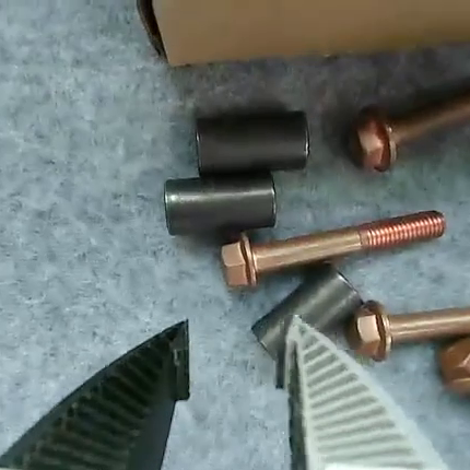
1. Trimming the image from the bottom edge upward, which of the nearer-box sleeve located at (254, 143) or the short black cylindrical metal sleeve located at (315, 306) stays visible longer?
the nearer-box sleeve
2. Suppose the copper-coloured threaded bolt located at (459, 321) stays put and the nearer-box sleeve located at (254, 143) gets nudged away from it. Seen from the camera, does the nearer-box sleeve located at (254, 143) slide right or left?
left
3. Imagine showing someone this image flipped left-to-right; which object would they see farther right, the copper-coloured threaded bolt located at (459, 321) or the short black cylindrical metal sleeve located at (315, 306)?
the short black cylindrical metal sleeve
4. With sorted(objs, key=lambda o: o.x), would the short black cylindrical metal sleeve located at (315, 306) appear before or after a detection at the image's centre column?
after
